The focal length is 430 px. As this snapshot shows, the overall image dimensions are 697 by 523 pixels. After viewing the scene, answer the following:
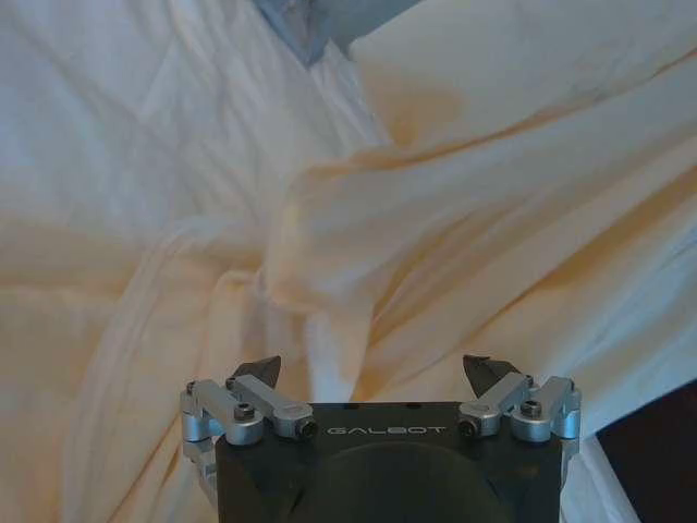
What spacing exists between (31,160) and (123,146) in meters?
0.077

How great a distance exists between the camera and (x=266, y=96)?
600mm

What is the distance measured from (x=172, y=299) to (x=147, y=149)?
0.440 ft

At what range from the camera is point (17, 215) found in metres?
0.221

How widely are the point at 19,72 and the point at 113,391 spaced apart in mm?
209

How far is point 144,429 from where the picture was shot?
213 millimetres

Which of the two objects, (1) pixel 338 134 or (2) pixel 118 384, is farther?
(1) pixel 338 134

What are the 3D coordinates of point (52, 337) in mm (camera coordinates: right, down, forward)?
(-146, 34, 209)

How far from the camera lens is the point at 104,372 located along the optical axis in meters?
0.215

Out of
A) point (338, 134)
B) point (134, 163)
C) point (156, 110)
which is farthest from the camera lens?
point (338, 134)

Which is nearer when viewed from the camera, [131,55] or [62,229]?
[62,229]

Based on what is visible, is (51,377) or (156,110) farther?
(156,110)

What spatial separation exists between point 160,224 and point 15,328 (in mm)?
125

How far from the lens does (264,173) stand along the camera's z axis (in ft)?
1.615

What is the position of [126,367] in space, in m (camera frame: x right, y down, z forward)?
(-0.118, 0.053, 0.225)

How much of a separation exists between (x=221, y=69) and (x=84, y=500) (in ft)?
1.575

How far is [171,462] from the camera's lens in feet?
0.709

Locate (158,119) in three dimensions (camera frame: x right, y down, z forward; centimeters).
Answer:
(-16.3, -12.7, 36.4)

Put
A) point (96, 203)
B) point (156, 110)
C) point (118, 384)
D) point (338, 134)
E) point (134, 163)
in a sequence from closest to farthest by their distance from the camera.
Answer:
point (118, 384), point (96, 203), point (134, 163), point (156, 110), point (338, 134)

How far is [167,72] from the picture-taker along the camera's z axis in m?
0.405

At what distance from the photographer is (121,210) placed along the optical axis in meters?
0.281

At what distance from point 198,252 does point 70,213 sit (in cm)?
9.2

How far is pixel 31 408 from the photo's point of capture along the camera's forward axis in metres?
0.188
